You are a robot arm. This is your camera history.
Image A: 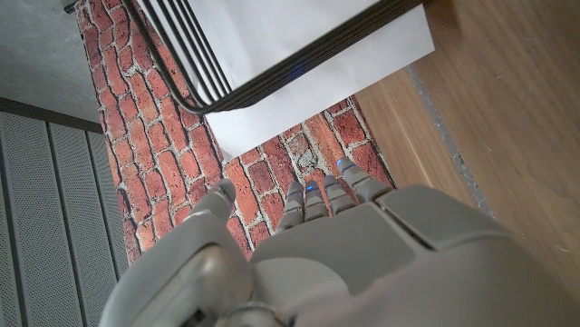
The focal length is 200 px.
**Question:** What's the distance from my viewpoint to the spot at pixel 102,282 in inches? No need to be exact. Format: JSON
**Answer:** {"answer_in": 46}

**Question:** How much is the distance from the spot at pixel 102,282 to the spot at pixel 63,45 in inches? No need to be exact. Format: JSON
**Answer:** {"answer_in": 45}

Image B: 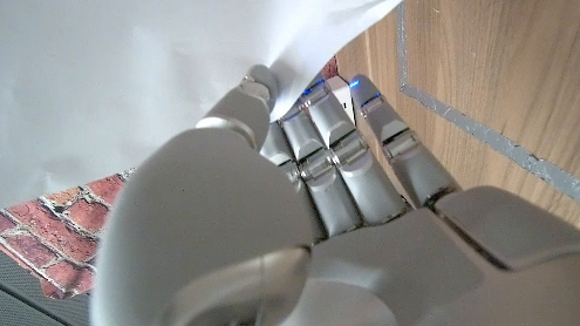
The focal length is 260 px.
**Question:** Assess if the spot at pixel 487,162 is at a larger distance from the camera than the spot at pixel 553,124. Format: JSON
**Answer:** {"answer": true}

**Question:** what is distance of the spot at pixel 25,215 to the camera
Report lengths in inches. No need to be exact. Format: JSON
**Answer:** {"answer_in": 23}

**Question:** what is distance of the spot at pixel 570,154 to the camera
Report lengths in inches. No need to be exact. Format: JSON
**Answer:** {"answer_in": 7}

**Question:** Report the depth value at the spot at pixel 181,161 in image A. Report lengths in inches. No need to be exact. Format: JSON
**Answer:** {"answer_in": 26}

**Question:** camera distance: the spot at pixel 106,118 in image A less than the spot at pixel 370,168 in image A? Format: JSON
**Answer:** {"answer": false}

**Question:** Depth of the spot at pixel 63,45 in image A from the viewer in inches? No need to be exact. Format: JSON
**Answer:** {"answer_in": 37}

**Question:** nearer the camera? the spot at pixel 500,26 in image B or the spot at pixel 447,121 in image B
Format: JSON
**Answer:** {"answer": "spot at pixel 500,26 in image B"}

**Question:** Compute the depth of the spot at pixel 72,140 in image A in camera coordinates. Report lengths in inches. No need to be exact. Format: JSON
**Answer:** {"answer_in": 51}

